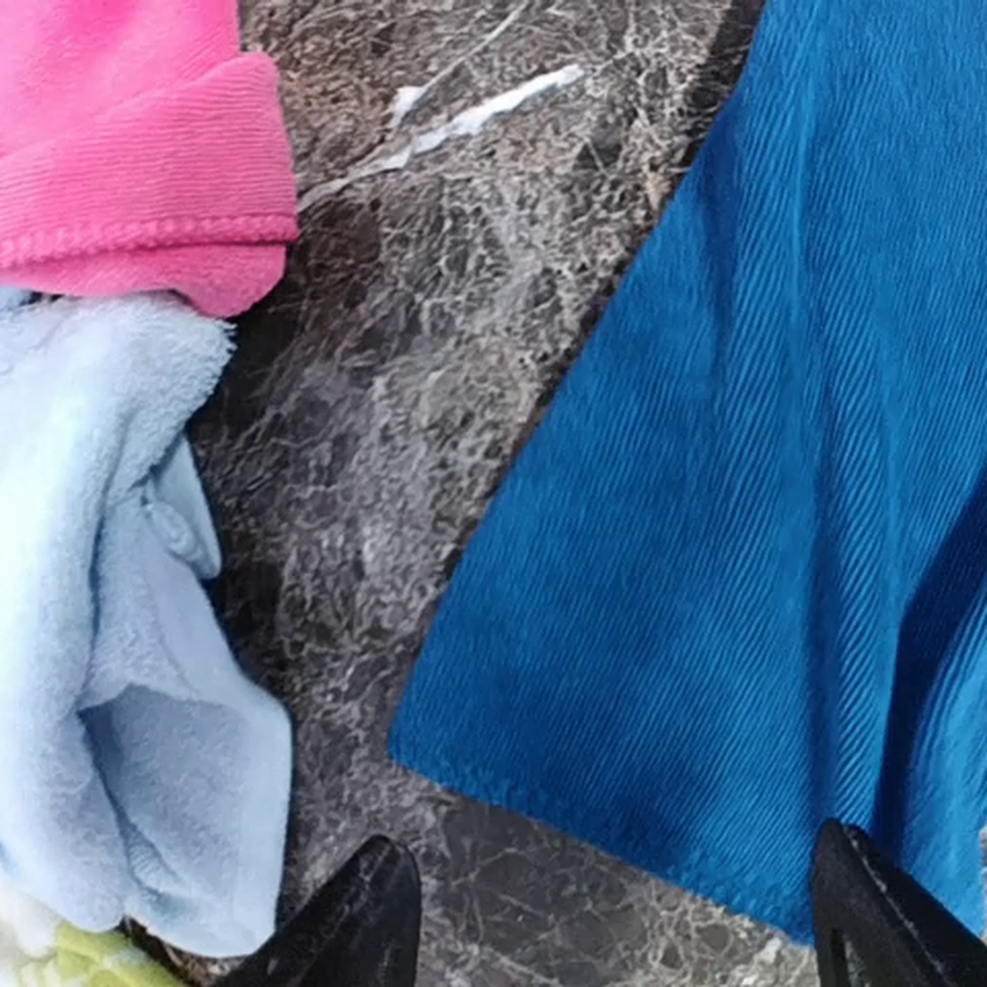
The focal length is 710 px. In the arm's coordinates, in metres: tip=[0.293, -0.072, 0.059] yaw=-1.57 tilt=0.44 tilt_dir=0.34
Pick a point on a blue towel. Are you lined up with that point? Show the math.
Blue towel: at (807, 564)
Spot straight below the gripper: (645, 776)
Offset right in the picture ≈ 0.029 m
Offset up in the picture ≈ 0.041 m
Picture right, in the arm's axes = (cos(yaw), sin(yaw)) = (cos(-1.57), sin(-1.57)) = (0.001, -1.000)
Picture up, in the arm's axes = (-sin(yaw), cos(yaw)) = (1.000, 0.001)
Move = offset right * picture right + offset up * picture up = 0.029 * (0.001, -1.000) + 0.041 * (1.000, 0.001) = (0.041, -0.029) m
New position = tip + move = (0.293, -0.072) + (0.041, -0.029) = (0.334, -0.101) m
Distance to move = sqrt(0.041^2 + (-0.029)^2) = 0.050 m
Lined up (within 0.02 m)? 0.050 >= 0.02, so no
